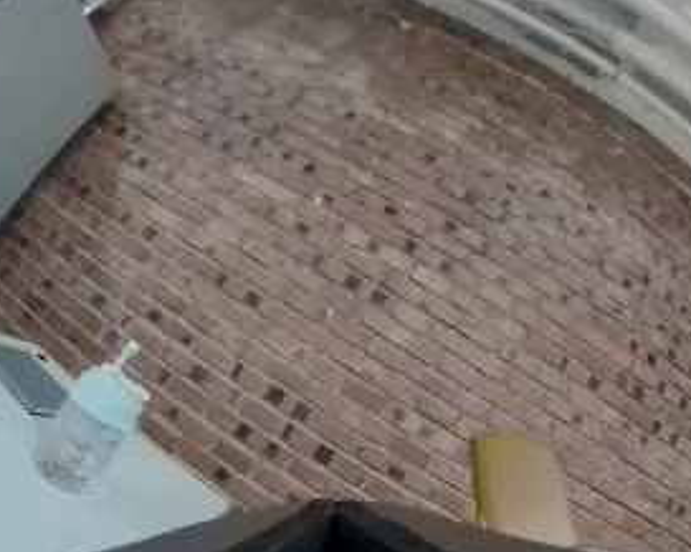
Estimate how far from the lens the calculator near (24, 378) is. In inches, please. ~20.8 inches
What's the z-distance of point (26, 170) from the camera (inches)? ~37.3 inches
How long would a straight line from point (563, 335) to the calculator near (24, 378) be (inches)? ~51.3 inches
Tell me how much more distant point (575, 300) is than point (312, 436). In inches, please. ~7.2 inches
